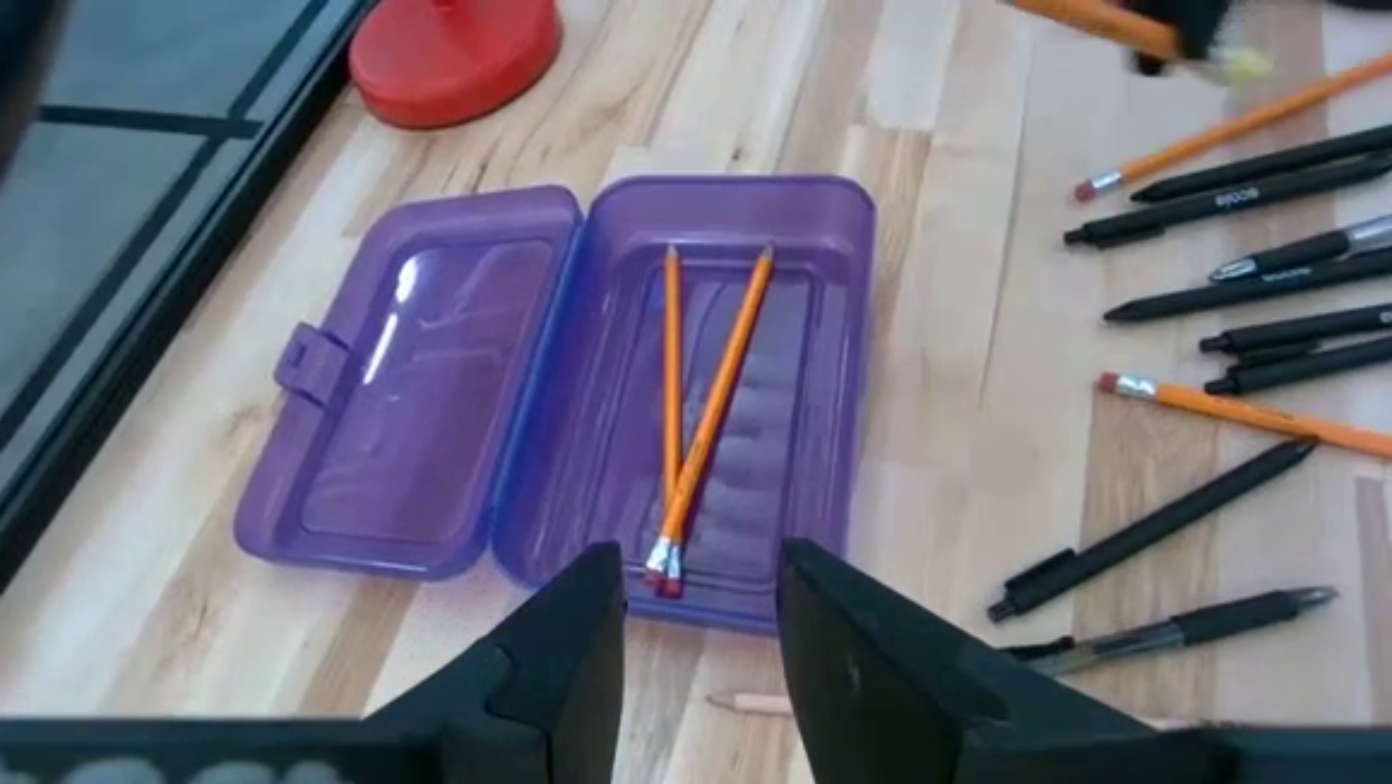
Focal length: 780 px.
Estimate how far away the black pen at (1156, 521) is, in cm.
30.5
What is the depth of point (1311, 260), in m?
0.333
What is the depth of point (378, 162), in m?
0.503
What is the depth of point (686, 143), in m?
0.454
